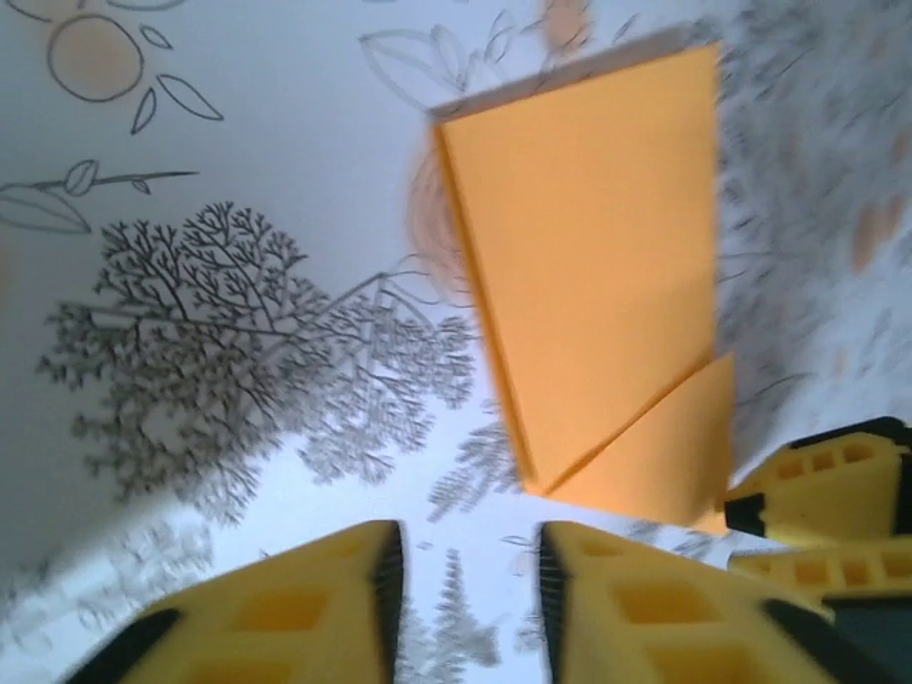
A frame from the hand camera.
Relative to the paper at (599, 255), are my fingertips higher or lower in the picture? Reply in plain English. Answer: The fingertips are lower in the picture.
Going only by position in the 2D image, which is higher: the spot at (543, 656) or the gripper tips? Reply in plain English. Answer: The gripper tips are higher in the 2D image.
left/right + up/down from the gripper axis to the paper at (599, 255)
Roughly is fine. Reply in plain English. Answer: The alignment correction needed for the paper at (599, 255) in gripper coordinates is 1in to the right and 1in up.
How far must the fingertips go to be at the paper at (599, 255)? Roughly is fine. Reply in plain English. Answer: Measured from the fingertips, the paper at (599, 255) is 4in away.
